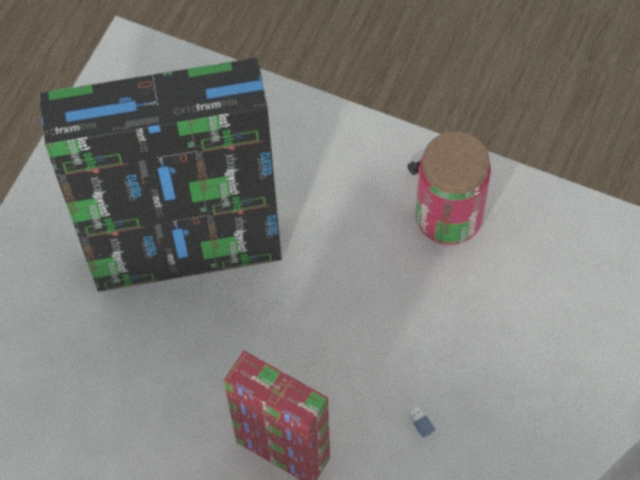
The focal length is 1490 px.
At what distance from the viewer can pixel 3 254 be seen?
5.312 feet

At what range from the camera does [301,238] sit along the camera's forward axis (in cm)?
162.2

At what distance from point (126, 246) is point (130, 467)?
0.224m

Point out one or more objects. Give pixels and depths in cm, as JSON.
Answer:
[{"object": "plug", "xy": [421, 422], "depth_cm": 151.5}, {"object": "jar", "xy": [452, 188], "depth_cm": 150.2}]

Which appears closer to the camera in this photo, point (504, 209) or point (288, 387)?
point (288, 387)

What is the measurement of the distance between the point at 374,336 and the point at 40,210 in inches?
15.63

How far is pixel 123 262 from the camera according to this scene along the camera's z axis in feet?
5.071

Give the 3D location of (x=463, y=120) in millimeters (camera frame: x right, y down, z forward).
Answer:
(256, -213, 2649)

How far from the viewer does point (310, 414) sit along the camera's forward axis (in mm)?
1344

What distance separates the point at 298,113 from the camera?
66.67 inches

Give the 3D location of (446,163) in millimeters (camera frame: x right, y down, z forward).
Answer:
(129, -78, 1513)

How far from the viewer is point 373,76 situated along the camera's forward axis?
8.841 ft

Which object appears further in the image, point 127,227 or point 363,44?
point 363,44

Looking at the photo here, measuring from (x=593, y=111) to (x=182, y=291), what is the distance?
4.154ft

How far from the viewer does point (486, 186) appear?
60.15 inches

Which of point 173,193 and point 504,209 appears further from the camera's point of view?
point 504,209

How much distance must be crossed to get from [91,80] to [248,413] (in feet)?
1.667

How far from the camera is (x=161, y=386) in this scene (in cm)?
154.7
